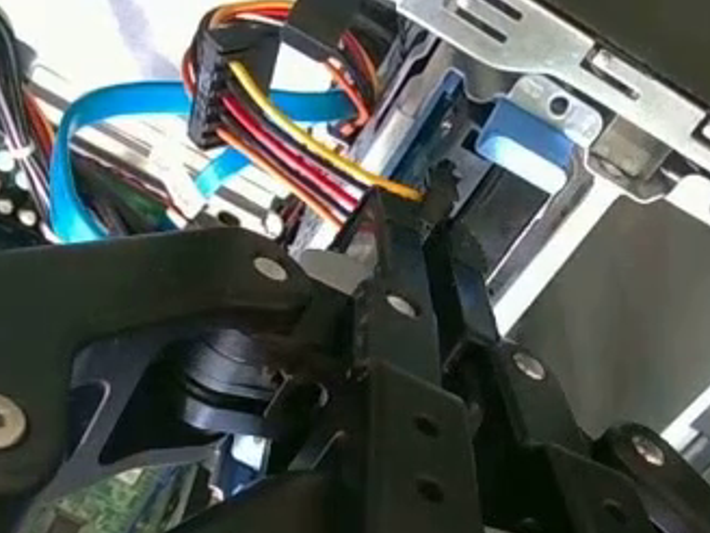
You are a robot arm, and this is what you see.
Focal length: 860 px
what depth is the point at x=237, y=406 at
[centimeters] 11.2 cm
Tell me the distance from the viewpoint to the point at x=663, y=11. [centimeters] 12.7 cm
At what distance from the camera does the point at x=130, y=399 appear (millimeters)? 106 mm
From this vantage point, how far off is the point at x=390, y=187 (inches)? 6.4 in
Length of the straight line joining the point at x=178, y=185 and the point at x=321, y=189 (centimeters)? 10.6 cm
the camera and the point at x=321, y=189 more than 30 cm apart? No
